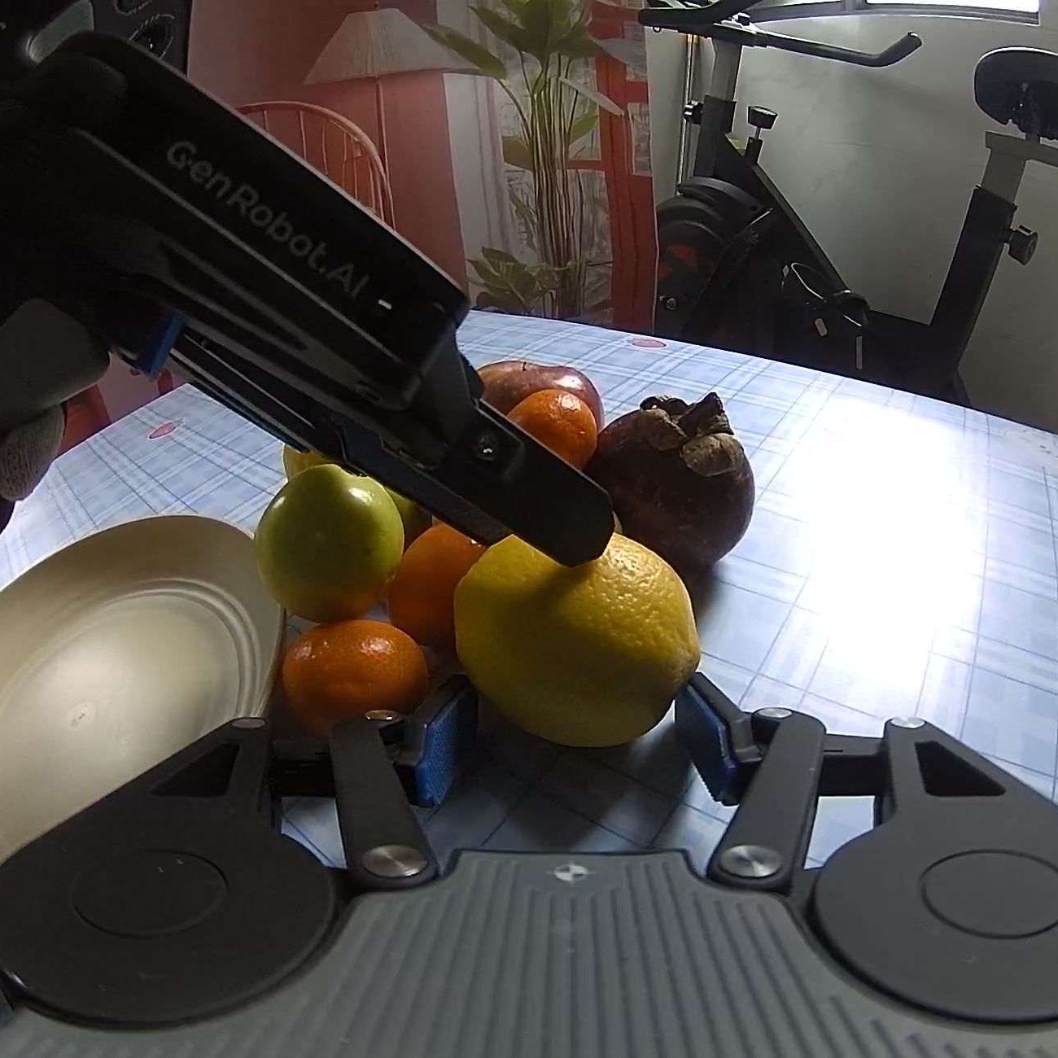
Suppose the camera were aimed squarely at the plant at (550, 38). Which way, right or left, should it pan to center the small orange at (342, 670)? left
To crop this photo so the small orange at (342, 670) is cut out but the yellow lemon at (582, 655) stays in, which side should be trimmed: left or right? left
In image coordinates where y increases downward, which object has the bigger y value: the yellow lemon or the plant? the yellow lemon
If a loop walks image rows from top to bottom, which of the plant or the yellow lemon does it hit last? the yellow lemon
A rope from the camera is just long enough to reach the yellow lemon. Would it reach the plant too? no
